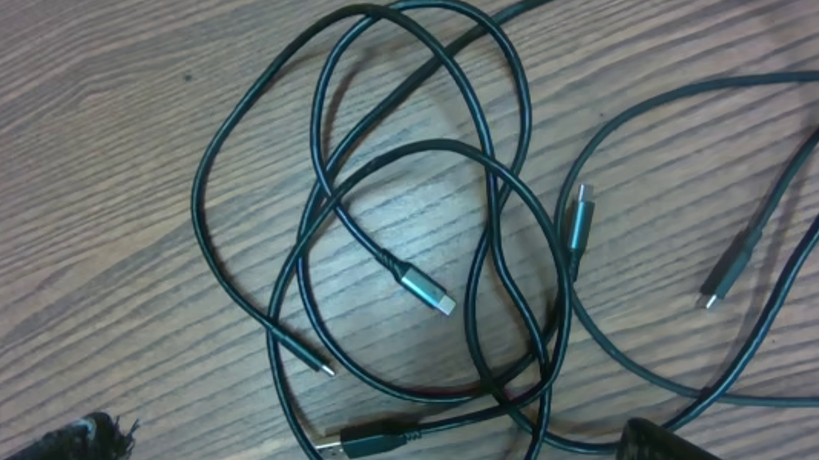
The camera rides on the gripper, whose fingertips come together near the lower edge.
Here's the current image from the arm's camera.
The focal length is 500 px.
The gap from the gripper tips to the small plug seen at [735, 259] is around 20 cm.
